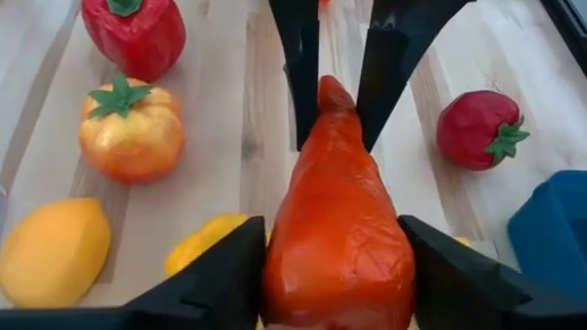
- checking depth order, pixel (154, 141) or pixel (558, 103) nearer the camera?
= pixel (154, 141)
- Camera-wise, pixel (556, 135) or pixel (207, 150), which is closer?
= pixel (207, 150)
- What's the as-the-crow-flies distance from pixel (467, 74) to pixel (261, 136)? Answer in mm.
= 249
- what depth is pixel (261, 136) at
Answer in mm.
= 338
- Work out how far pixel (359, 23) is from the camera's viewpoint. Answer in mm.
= 441
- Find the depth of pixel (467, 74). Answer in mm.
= 413
